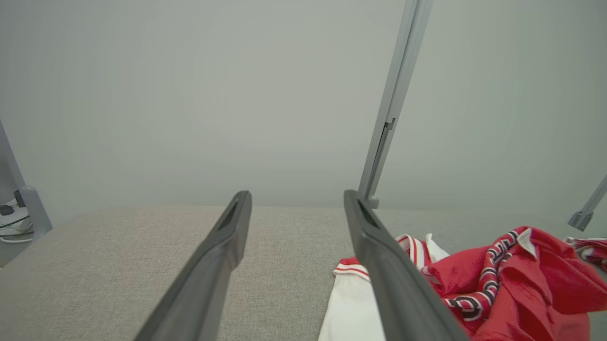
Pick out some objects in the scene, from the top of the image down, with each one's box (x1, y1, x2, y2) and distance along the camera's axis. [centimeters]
metal pole: [359, 0, 433, 208]; 55.8 cm
red jersey: [422, 226, 607, 341]; 21.2 cm

